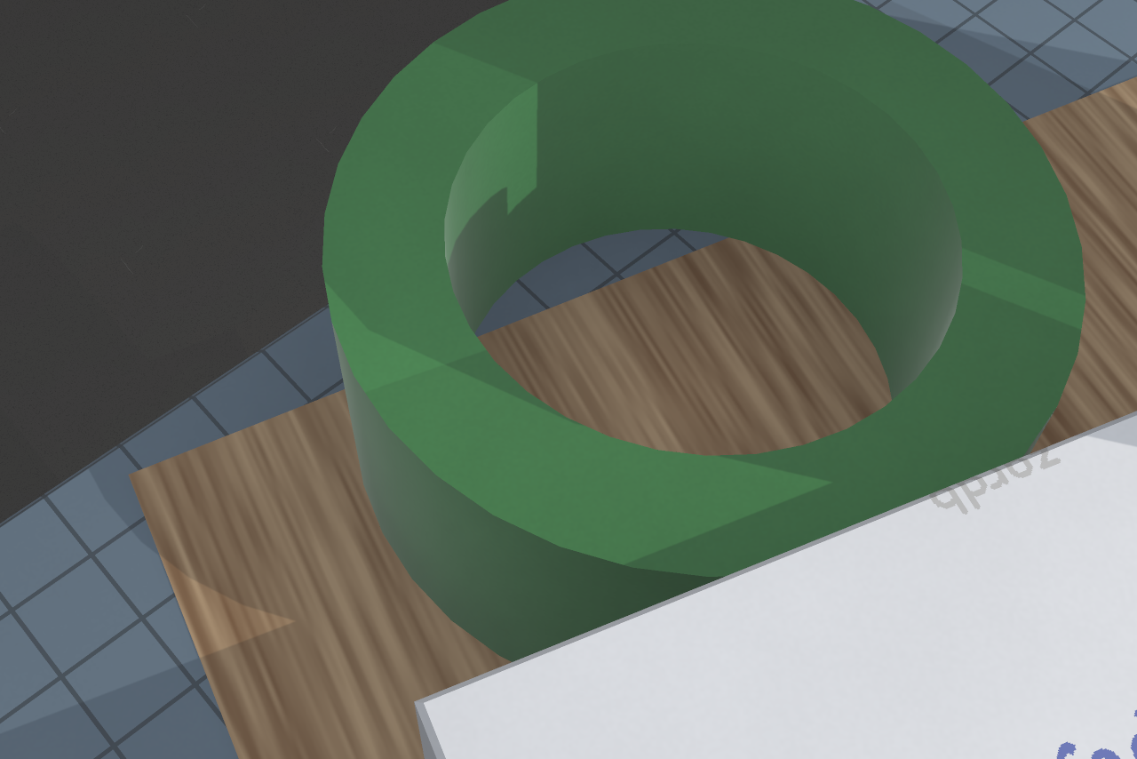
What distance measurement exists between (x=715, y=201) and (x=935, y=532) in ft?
0.387

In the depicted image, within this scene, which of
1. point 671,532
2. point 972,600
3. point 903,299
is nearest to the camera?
point 972,600

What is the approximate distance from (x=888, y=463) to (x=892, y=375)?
6.4 centimetres

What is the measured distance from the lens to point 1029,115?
298 mm

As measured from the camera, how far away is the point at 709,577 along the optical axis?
7.45 inches

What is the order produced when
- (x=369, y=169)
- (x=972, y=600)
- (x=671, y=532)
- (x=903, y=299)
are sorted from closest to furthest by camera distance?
1. (x=972, y=600)
2. (x=671, y=532)
3. (x=369, y=169)
4. (x=903, y=299)

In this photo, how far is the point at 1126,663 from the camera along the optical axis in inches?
6.21

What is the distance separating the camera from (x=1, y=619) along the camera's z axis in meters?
0.235

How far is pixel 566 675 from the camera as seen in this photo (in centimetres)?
15.6

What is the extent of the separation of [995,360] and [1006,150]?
0.129ft

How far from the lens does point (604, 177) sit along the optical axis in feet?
0.866

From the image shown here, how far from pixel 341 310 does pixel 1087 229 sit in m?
0.150

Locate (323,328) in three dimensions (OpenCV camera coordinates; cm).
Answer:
(-4.4, -0.9, 26.6)

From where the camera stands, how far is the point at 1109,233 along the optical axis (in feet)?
0.924

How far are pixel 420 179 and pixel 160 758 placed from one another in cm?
9.5

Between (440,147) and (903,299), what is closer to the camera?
(440,147)

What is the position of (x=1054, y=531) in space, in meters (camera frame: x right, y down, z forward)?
(0.054, 0.017, 0.166)

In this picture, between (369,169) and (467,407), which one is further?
(369,169)

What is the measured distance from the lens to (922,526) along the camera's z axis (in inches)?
6.53

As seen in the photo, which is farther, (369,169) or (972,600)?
(369,169)

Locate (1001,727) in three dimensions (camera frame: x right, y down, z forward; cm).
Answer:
(4.5, 3.6, 15.4)

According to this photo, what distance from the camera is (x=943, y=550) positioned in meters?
0.164

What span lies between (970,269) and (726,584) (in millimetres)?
78
